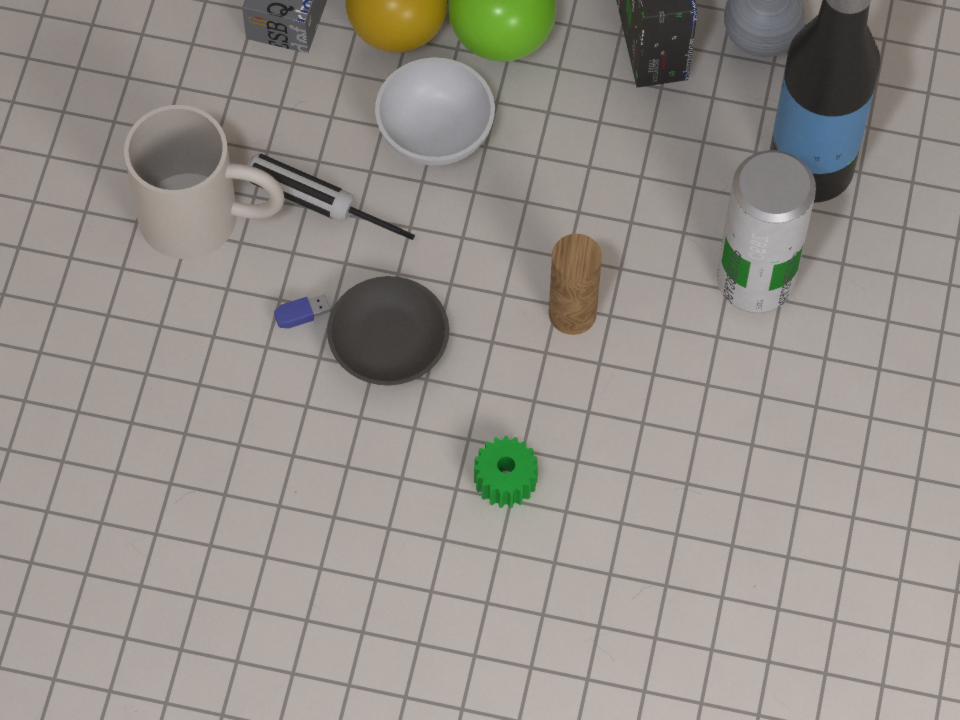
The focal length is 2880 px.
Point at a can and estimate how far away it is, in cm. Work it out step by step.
Position in the image: (765, 230)
Endpoints: (725, 223), (804, 239)
Size in pixels = √((804 − 725)² + (239 − 223)²) = 81 px
Physical size ≈ 5.2 cm
Distance = focal length × physical size ÷ size in pixels = 2880 × 5.2 ÷ 81 = 184.9 cm
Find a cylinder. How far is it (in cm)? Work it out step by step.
Position in the image: (574, 283)
Endpoints: (550, 282), (598, 286)
Size in pixels = √((598 − 550)² + (286 − 282)²) = 48 px
Physical size ≈ 3.1 cm
Distance = focal length × physical size ÷ size in pixels = 2880 × 3.1 ÷ 48 = 186.0 cm
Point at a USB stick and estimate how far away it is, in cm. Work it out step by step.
Position in the image: (301, 311)
Endpoints: (276, 319), (327, 302)
Size in pixels = √((327 − 276)² + (319 − 302)²) = 54 px
Physical size ≈ 3.6 cm
Distance = focal length × physical size ÷ size in pixels = 2880 × 3.6 ÷ 54 = 192.0 cm
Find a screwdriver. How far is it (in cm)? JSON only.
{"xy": [316, 193], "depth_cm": 195.0}
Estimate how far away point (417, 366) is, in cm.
190.9
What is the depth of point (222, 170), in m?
1.88
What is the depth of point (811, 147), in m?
1.91
